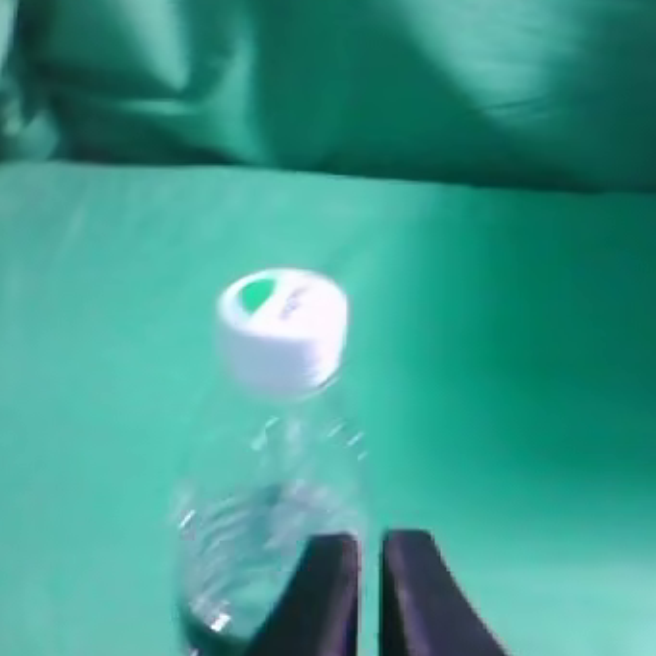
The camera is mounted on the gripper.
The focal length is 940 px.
### How far is the white cap at column 283, row 318 from the end of the gripper fingers, in centimeters?
10.4 cm

